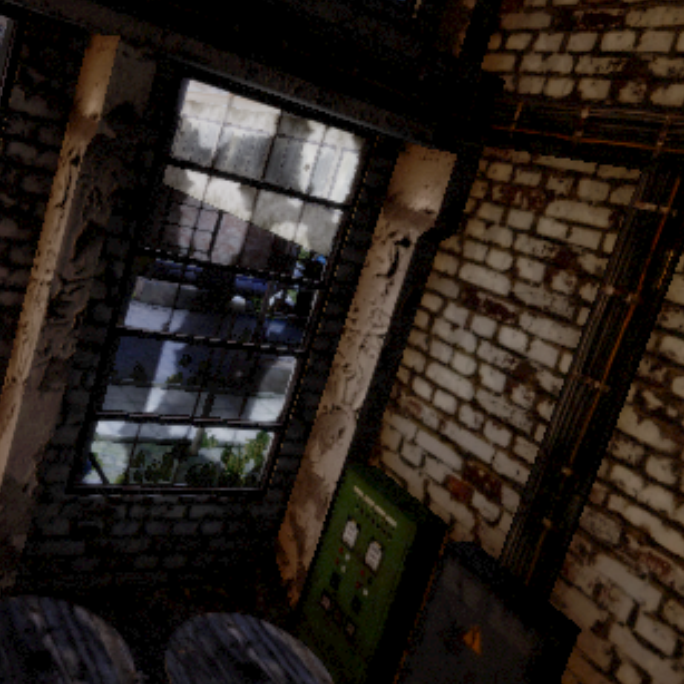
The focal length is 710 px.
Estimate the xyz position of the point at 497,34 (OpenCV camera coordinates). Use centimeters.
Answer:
(187, -381, 880)

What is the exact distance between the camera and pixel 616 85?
7.58 m

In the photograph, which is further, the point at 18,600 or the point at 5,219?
the point at 5,219

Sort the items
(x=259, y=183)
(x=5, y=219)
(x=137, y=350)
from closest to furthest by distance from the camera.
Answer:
(x=5, y=219) < (x=259, y=183) < (x=137, y=350)

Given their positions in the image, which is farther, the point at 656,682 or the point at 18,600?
the point at 656,682

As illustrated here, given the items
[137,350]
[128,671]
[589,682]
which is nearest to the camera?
[128,671]

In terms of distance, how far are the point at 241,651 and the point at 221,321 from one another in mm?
20557

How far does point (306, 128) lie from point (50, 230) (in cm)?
1202

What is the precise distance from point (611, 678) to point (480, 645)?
1134mm

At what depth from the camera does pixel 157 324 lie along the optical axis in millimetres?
23498

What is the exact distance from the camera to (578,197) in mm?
7803

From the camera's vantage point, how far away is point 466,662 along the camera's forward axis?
25.4 feet

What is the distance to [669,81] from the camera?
282 inches

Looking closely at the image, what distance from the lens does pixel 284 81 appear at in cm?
694

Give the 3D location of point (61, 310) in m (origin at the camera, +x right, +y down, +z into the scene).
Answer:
(-2.75, -0.31, 6.62)

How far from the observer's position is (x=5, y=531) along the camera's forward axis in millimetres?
7124

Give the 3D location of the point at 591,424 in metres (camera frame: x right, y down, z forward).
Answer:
(2.30, 0.73, 7.41)

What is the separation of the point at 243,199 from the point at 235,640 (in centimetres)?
1462

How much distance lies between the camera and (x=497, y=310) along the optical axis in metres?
8.45

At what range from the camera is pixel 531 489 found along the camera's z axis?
25.8ft

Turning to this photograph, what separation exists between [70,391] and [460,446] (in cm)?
451

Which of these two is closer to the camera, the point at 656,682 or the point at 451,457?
the point at 656,682

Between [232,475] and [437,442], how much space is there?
19.3 ft
